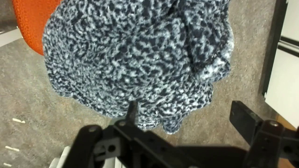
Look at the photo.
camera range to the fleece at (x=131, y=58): 224 mm
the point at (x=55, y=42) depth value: 313 mm
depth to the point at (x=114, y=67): 235 mm
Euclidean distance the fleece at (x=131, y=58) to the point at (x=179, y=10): 87 mm
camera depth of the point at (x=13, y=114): 1495 mm
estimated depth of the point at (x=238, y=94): 1546 mm
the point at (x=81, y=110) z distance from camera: 1521 mm
